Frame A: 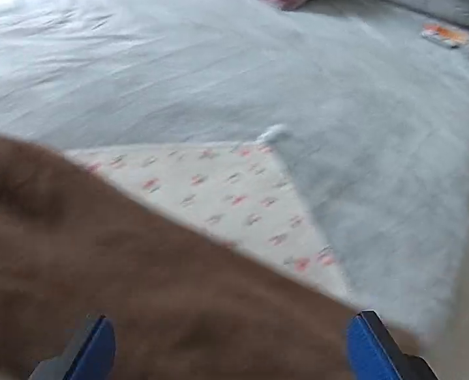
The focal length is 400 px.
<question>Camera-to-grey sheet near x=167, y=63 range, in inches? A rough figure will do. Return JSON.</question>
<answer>{"estimate_in": 23}</answer>
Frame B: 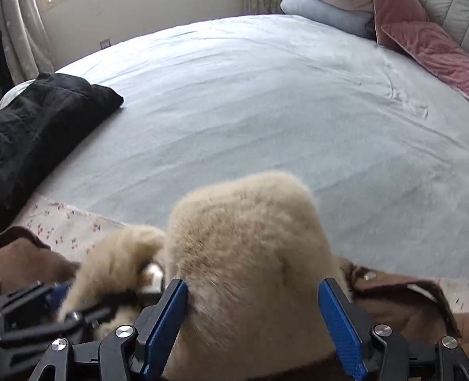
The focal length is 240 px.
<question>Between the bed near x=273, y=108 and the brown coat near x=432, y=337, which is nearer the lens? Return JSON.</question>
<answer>{"estimate": "brown coat"}</answer>
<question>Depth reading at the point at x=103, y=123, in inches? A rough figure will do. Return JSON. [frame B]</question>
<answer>{"estimate_in": 16}</answer>
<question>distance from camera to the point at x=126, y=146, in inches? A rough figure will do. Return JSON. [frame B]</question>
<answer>{"estimate_in": 14}</answer>
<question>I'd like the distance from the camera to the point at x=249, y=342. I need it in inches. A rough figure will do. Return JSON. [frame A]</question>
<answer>{"estimate_in": 10}</answer>
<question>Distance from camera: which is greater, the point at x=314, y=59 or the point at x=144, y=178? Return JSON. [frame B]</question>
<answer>{"estimate": "point at x=314, y=59"}</answer>
